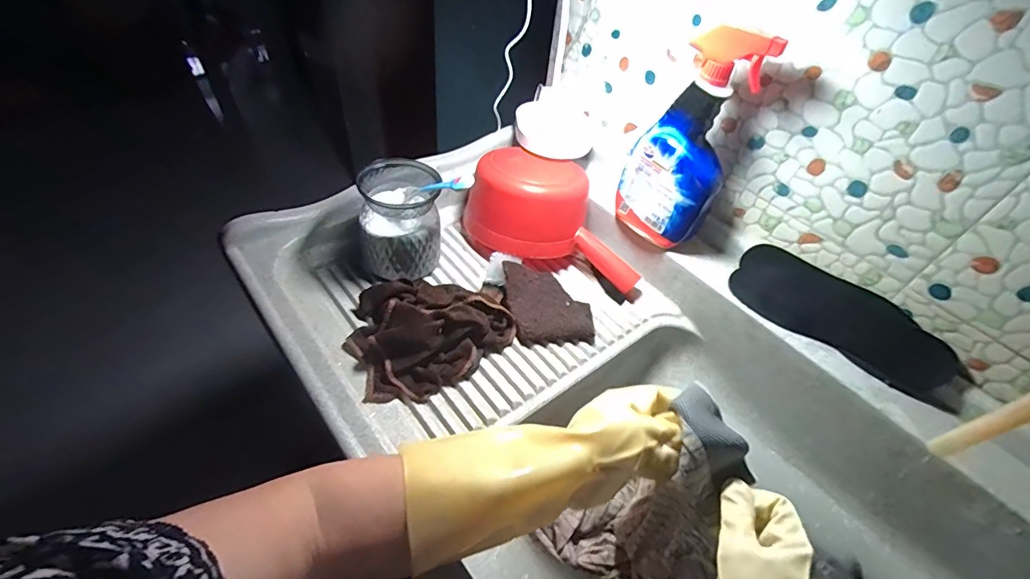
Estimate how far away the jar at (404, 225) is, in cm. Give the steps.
Edges: (395, 158), (395, 280)
Real size ~ 16.0 cm
Size in pixels = 280 - 158 = 122 px
Focal length ~ 460 px
Distance = focal length * real size / size in pixels = 460 * 16.0 / 122 = 60.3 cm
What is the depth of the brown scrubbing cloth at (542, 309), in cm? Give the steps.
Edges: (506, 304), (589, 304)
Real size ~ 11.1 cm
Size in pixels = 589 - 506 = 83 px
Distance = focal length * real size / size in pixels = 460 * 11.1 / 83 = 61.5 cm
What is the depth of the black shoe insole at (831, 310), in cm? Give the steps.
Edges: (738, 261), (957, 375)
Real size ~ 30.1 cm
Size in pixels = sqrt((957 - 738)**2 + (375 - 261)**2) = 247 px
Distance = focal length * real size / size in pixels = 460 * 30.1 / 247 = 56.1 cm
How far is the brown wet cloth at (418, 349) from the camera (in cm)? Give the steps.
Edges: (344, 340), (513, 340)
Real size ~ 19.7 cm
Size in pixels = 513 - 344 = 169 px
Distance = focal length * real size / size in pixels = 460 * 19.7 / 169 = 53.6 cm
